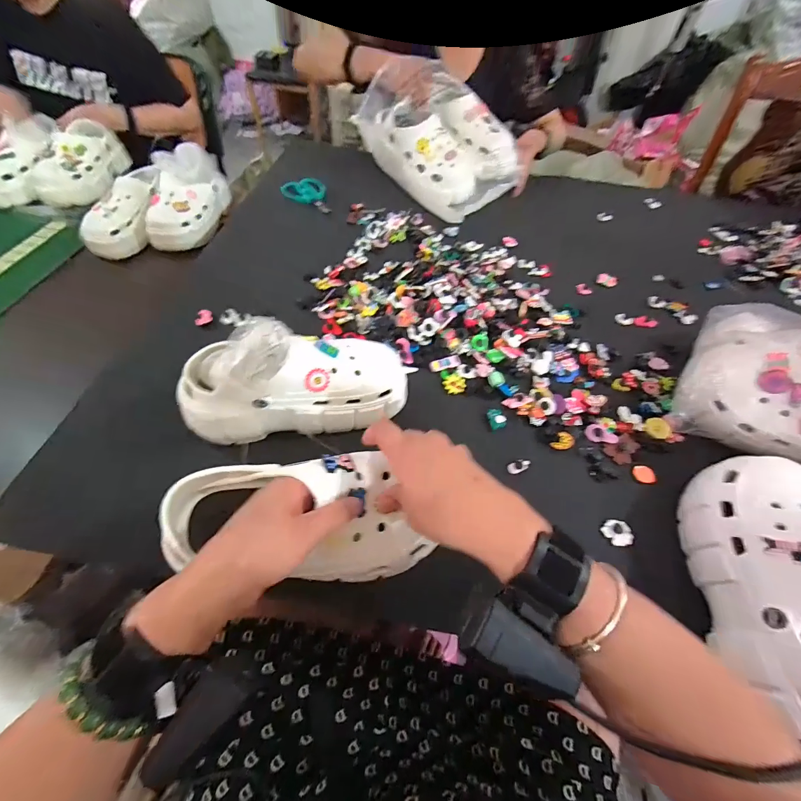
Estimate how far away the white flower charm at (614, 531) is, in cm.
40.6
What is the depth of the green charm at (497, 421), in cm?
47.7
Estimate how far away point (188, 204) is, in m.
0.753
